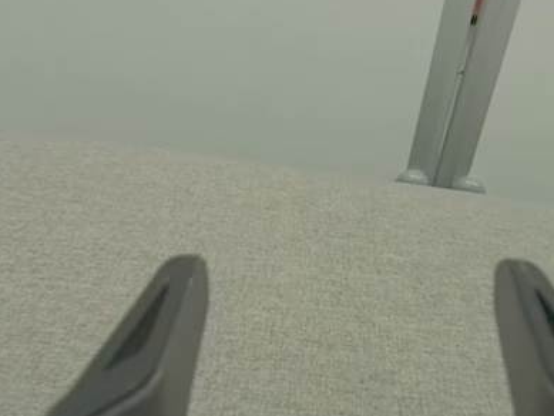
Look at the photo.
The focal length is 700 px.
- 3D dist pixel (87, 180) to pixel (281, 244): 12.6 cm
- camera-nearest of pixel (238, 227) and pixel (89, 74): pixel (238, 227)
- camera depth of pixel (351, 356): 28.4 cm
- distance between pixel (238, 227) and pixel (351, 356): 11.3 cm
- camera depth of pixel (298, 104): 76.3 cm
